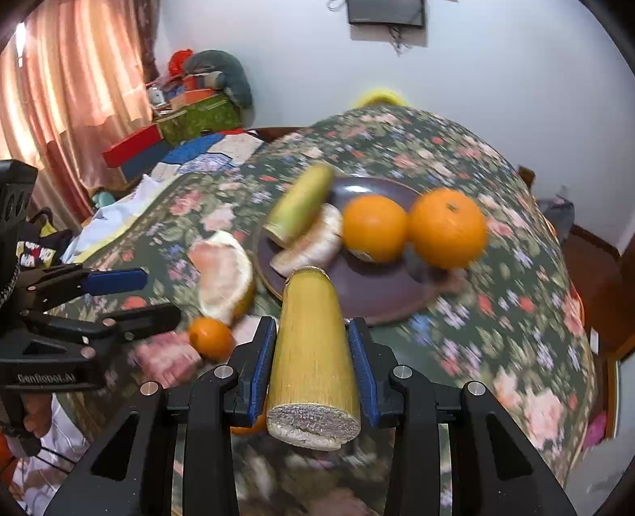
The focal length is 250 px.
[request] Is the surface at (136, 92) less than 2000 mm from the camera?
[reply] yep
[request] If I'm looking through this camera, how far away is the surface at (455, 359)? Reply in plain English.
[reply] In camera coordinates, the surface at (455, 359) has a depth of 154 mm.
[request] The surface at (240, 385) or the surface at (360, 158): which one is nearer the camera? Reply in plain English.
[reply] Looking at the surface at (240, 385) and the surface at (360, 158), the camera sits closer to the surface at (240, 385).
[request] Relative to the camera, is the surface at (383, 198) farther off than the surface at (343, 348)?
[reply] yep
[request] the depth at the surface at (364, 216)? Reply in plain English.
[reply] From the lens, the surface at (364, 216) is about 202 mm away.
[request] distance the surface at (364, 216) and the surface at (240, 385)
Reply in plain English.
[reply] Measured point to point, the surface at (364, 216) and the surface at (240, 385) are 163 mm apart.
